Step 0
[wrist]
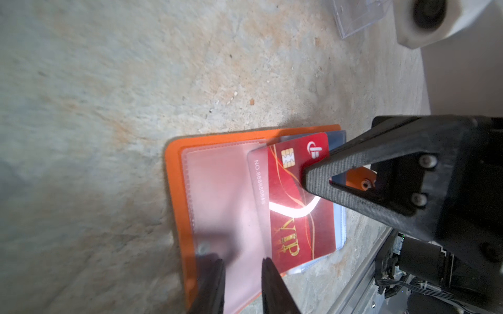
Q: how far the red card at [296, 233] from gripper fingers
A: Around 0.045 m.
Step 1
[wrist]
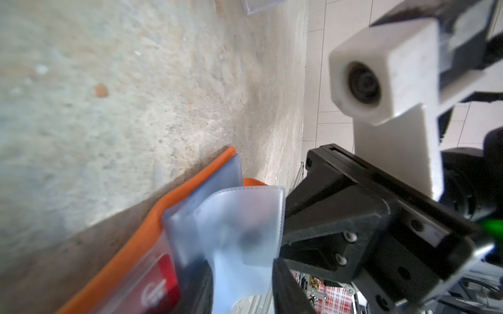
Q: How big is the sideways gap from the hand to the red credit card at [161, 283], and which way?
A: Left: 0.029 m.
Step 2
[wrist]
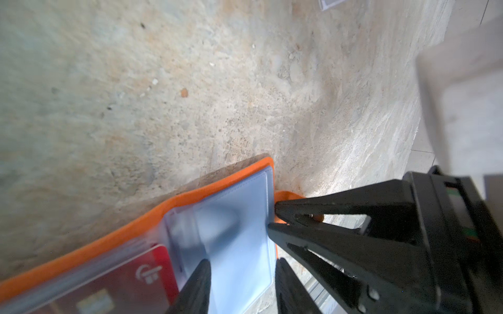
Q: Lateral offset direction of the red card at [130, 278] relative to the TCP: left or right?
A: Left.
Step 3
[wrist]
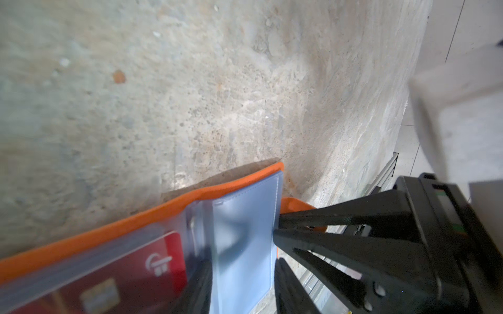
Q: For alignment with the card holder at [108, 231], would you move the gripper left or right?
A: Left.
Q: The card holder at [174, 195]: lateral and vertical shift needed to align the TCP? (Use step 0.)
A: Left: 0.029 m / up: 0.042 m.
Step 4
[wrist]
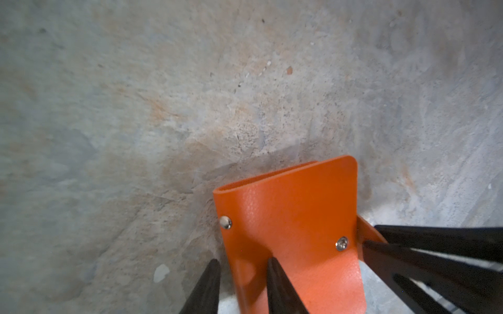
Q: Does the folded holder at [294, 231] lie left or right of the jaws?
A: Right.
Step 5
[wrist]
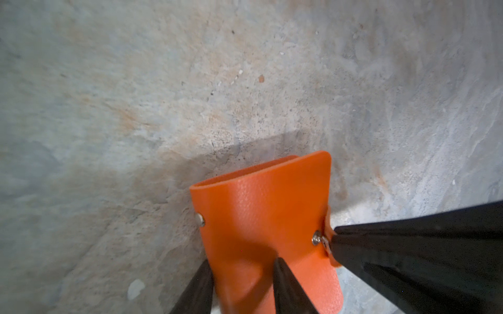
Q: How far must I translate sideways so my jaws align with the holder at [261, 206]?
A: Right: 0.010 m.
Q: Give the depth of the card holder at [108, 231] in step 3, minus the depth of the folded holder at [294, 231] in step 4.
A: -0.029 m.
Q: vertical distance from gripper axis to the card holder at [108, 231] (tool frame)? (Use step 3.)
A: Up: 0.042 m.
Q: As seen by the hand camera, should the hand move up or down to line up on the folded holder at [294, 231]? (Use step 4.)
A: Up.
